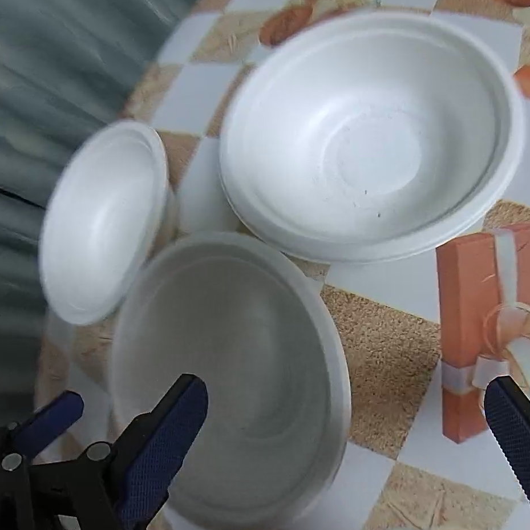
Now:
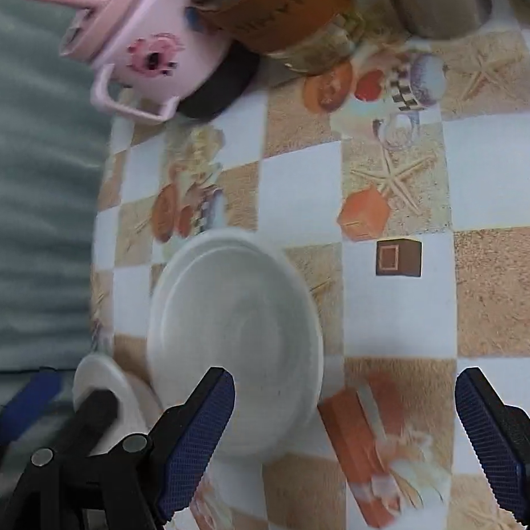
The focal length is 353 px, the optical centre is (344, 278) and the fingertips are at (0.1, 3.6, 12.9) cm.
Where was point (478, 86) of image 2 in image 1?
out of view
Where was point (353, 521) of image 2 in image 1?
[425, 423]
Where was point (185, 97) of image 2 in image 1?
out of view
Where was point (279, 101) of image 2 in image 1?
out of view
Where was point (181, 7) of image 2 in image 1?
out of view
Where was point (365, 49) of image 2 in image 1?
out of view
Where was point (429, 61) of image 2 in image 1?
out of view
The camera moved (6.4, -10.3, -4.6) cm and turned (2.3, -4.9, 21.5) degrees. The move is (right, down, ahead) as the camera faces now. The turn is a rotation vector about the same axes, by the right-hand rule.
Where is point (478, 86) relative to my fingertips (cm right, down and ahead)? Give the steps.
Match in image 1: out of view, so can't triangulate
Estimated depth ≈ 17.3 cm
Right of the camera ≈ 7.8 cm
Down from the camera ≈ -11.2 cm
Offset = (right, down, depth) - fingertips = (7.8, -11.2, 17.3) - (0.1, 3.6, 12.9) = (7.7, -14.8, 4.4) cm
Between the fingers? no
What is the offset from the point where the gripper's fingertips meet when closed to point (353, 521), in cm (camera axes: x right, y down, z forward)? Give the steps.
Match in image 1: (425, 423)
Lens distortion: significant, but it mostly cancels in the depth
Without the rotation = (425, 423) rotated by (-2.3, 4.9, -21.5) degrees = (511, 397)
Disparity in x = 511 - 353 = 158 px
Pixels from centre = 511 - 344 = 167 px
Depth = (focal length * move right - pixels from centre * move ahead) / disparity = (353 * 6.4 - 167 * (-4.6)) / 158 = (2259.2 - (-768.2)) / 158 = 3027.4 / 158 = 19.2 cm
Right of the camera ≈ 0.6 cm
Down from the camera ≈ 15.9 cm
Offset = (right, down, depth) - fingertips = (0.6, 15.9, 19.2) - (0.1, 3.6, 12.9) = (0.5, 12.3, 6.3) cm
Between the fingers? no
